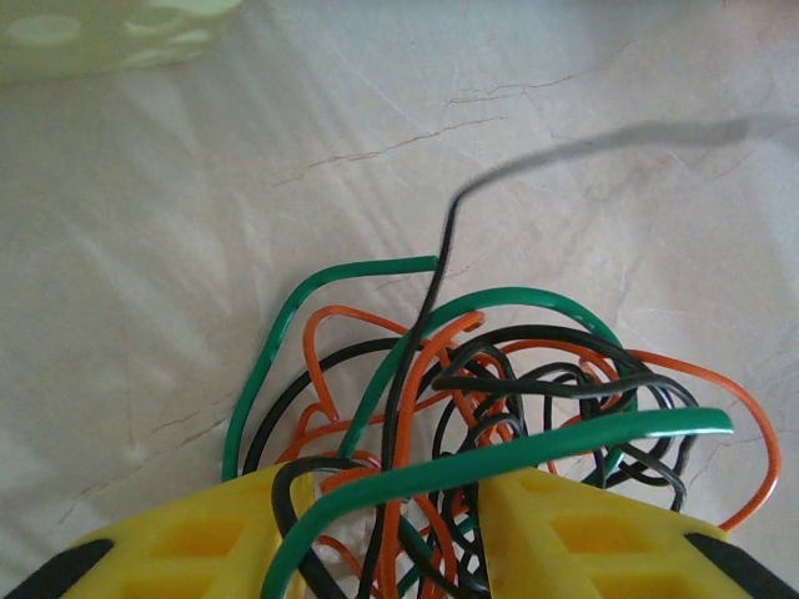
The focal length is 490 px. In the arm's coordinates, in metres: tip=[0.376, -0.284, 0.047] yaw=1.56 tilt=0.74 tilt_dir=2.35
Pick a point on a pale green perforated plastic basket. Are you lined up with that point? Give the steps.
Pale green perforated plastic basket: at (51, 38)
Going straight down, the gripper lands at: (340, 458)
Gap right in the image ≈ -0.055 m
Gap up in the image ≈ 0.072 m
Image right, in the arm's axes = (cos(yaw), sin(yaw)) = (cos(1.56), sin(1.56)) = (0.011, 1.000)
Image up, in the arm's axes = (-sin(yaw), cos(yaw)) = (-1.000, 0.011)
Move = gap right × image right + gap up × image up = -0.055 × (0.011, 1.000) + 0.072 × (-1.000, 0.011) = (-0.073, -0.054) m
New position = tip + move = (0.376, -0.284) + (-0.073, -0.054) = (0.303, -0.338) m
Distance to move = √((-0.073)² + (-0.054)²) = 0.091 m
Lined up (within 0.02 m)? 0.091 ≥ 0.02, so no
